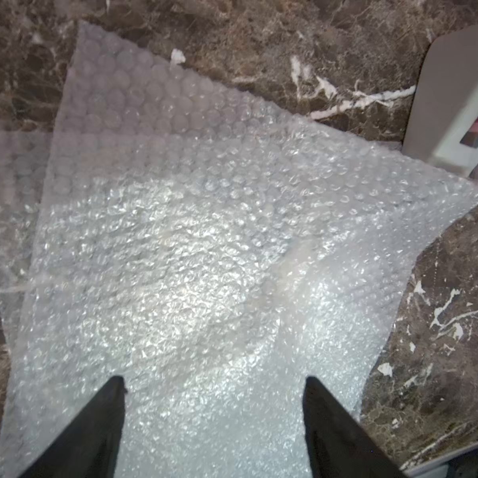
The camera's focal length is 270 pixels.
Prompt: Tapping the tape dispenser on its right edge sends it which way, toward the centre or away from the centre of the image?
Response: toward the centre

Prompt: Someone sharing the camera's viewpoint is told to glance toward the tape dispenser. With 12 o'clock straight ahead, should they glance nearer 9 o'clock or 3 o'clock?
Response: 3 o'clock

